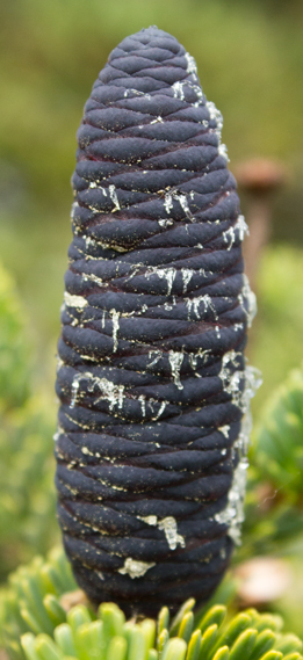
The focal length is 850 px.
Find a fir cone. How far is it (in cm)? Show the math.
Position in the image: (153, 338)
Edges: (149, 611), (153, 27)
Span in pixels = √((153 - 149)² + (611 - 27)²) = 584 px
Real span ≈ 8.4 cm
Distance = focal length × real span / span in pixels = 850 × 8.4 / 584 = 12.2 cm
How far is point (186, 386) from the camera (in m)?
0.121
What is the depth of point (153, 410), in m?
0.120
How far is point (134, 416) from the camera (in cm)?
12.0
